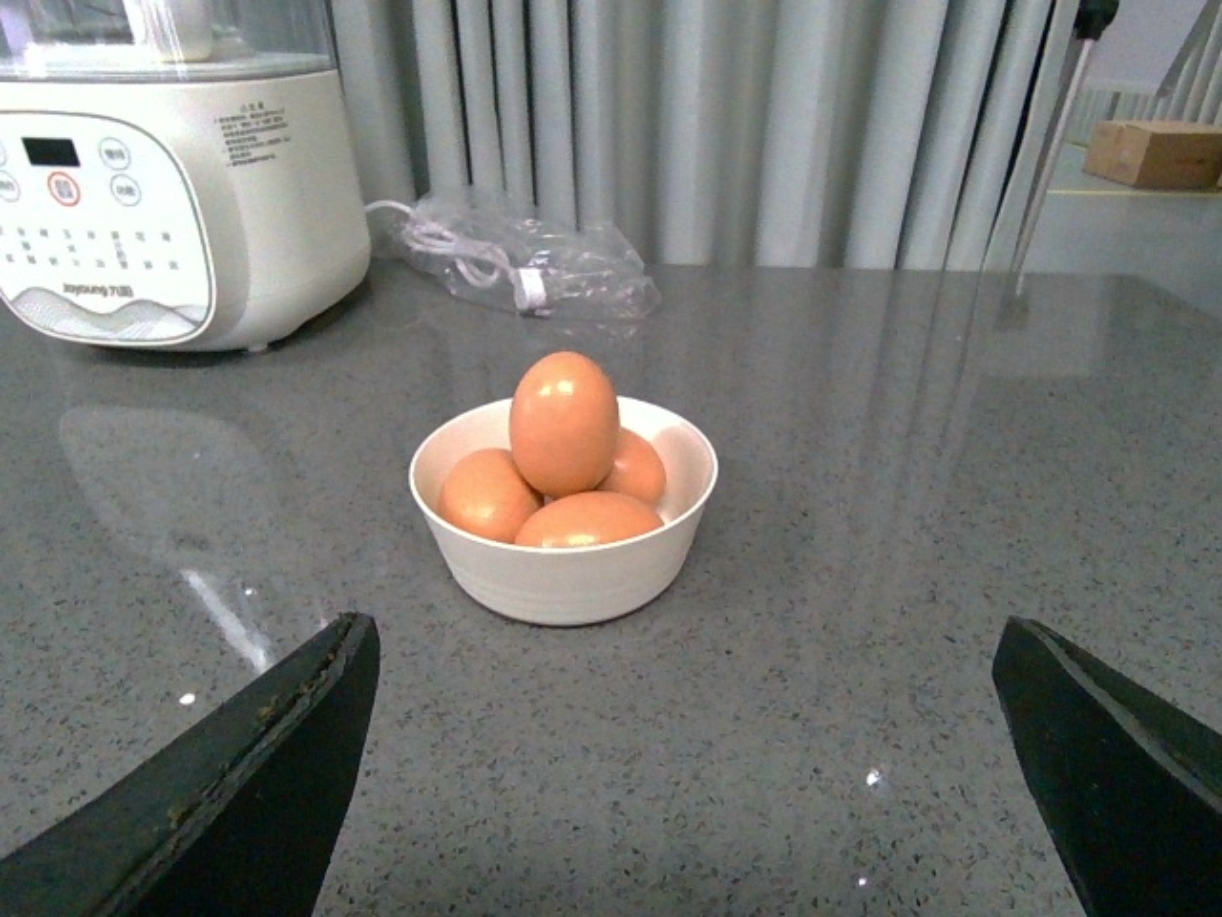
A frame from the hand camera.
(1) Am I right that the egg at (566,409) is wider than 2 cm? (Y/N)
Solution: Y.
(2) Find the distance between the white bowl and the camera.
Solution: 26.2 cm.
